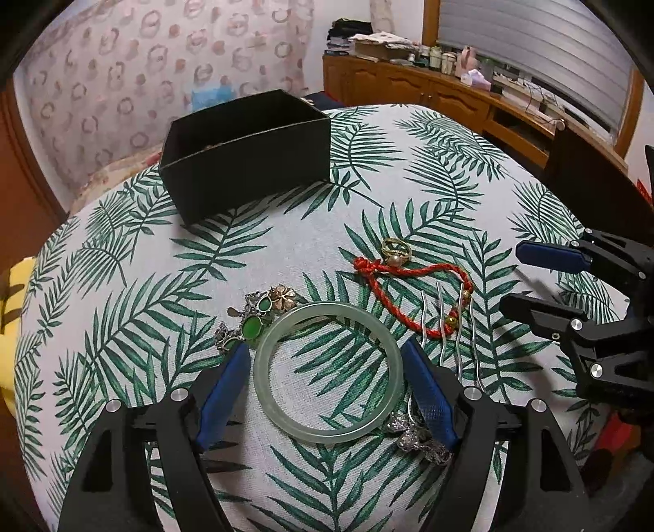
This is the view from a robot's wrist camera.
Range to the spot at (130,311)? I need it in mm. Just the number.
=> 134
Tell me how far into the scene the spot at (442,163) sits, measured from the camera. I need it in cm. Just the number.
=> 22.8
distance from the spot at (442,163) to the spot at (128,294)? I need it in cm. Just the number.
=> 31.1
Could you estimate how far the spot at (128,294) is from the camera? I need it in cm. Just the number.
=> 14.1
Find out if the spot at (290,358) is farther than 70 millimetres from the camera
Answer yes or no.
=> yes
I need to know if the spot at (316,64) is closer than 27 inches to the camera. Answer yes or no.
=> no
